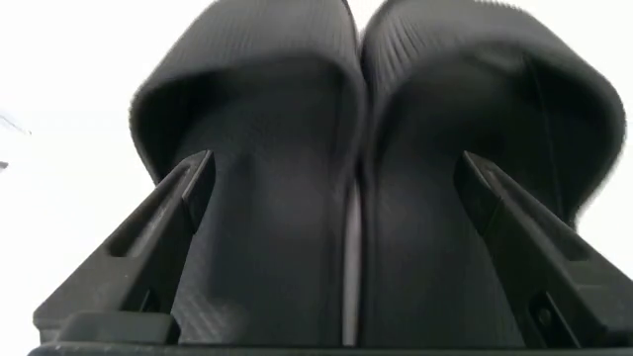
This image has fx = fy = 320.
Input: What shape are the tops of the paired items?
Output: They are curved like arches.
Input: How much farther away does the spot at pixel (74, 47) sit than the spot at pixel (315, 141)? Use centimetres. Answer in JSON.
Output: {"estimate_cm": 31.6}
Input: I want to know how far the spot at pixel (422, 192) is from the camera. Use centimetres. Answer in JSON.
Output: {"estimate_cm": 13.8}
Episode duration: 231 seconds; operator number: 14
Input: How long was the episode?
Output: The episode lasted 231 seconds.
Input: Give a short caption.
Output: Two dark, arched items sit side by side between black gripper fingers against a white background.
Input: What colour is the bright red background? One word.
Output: White
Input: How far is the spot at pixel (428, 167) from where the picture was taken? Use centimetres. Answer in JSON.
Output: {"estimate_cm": 14.2}
